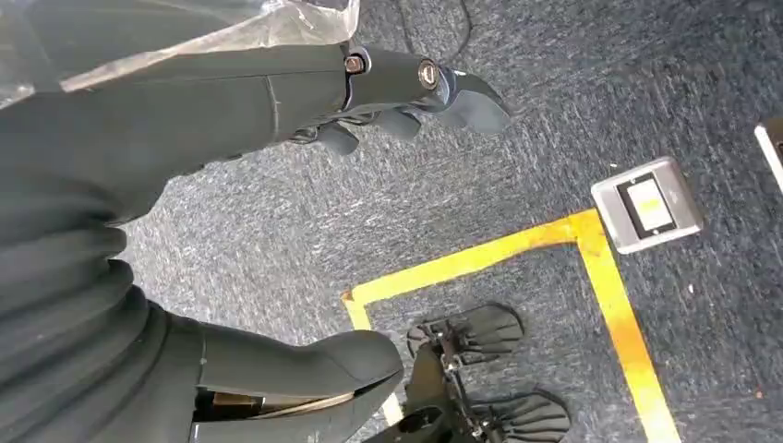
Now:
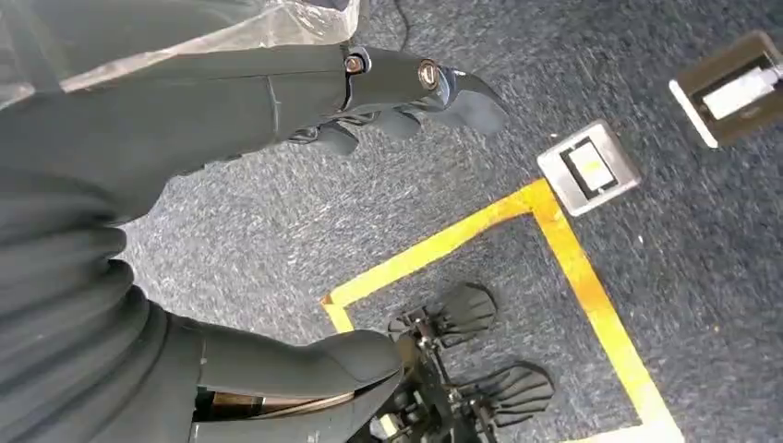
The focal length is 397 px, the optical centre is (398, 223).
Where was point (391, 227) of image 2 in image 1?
[423, 233]
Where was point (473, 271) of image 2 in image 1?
[503, 292]
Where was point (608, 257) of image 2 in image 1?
[651, 301]
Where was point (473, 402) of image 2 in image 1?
[485, 424]
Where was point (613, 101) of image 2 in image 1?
[686, 139]
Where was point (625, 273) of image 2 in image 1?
[667, 321]
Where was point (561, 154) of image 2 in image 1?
[619, 187]
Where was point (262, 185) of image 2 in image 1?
[295, 170]
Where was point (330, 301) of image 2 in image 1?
[350, 297]
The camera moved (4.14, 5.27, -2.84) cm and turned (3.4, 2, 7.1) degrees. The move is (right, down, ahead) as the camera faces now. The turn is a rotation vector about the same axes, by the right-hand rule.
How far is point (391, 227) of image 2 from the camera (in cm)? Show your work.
Match in image 1: (423, 233)
Lens distortion: small
With the camera's turn undone = (423, 233) rotated by (-3.4, -2, -7.1) degrees = (412, 254)
Disparity in y = 254 - 227 = 27 px
Pixels from centre = 254 - 223 = 31 px
Depth = (focal length · move down - pixels from centre · move ahead) / disparity = (397 · 5.27 - 31 · (-2.84)) / 27 = (2092.19 - (-88.04)) / 27 = 2180.23 / 27 = 80.7 cm
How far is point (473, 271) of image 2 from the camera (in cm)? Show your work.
Match in image 1: (503, 292)
Lens distortion: small
With the camera's turn undone = (503, 292) rotated by (-3.4, -2, -7.1) degrees = (499, 303)
Disparity in y = 303 - 271 = 32 px
Pixels from centre = 303 - 223 = 80 px
Depth = (focal length · move down - pixels from centre · move ahead) / disparity = (397 · 5.27 - 80 · (-2.84)) / 32 = (2092.19 - (-227.2)) / 32 = 2319.39 / 32 = 72.5 cm
